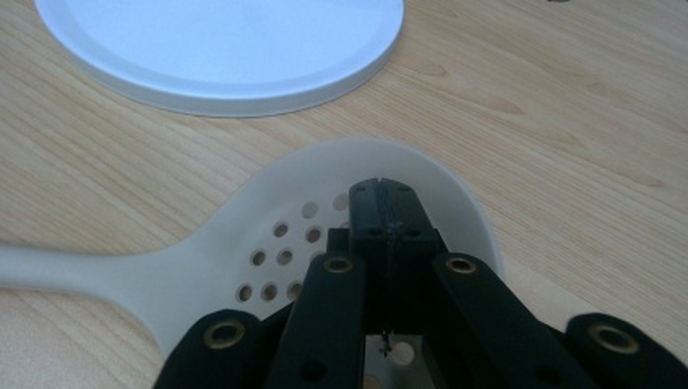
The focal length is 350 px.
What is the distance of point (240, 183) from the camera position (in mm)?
156

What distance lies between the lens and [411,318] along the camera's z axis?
8.2 cm

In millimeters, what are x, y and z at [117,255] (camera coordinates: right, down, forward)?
(-85, 23, 132)

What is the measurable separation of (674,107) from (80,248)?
34.3 centimetres

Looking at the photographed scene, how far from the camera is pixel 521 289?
0.150m

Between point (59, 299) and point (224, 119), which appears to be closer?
point (59, 299)

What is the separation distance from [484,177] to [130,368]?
0.551 feet

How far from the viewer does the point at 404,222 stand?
87 millimetres

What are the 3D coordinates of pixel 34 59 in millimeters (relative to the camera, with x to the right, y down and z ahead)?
(-154, -67, 175)

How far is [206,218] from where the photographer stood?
143 mm

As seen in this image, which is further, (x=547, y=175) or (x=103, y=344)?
(x=547, y=175)

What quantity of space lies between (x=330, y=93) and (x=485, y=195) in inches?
3.71

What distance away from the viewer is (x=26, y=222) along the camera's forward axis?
0.133m

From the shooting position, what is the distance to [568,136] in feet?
0.667

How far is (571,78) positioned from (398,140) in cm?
14.3

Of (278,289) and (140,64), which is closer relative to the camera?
(278,289)

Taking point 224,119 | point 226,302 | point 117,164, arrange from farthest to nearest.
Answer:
point 224,119 → point 117,164 → point 226,302

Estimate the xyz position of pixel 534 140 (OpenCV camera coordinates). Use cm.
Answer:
(10.7, -3.0, 19.7)

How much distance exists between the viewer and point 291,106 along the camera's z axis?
176 mm

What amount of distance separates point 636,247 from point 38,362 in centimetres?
24.8

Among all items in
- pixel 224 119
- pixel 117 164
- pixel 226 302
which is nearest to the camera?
pixel 226 302

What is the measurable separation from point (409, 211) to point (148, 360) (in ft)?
0.326

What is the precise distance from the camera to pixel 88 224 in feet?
0.448
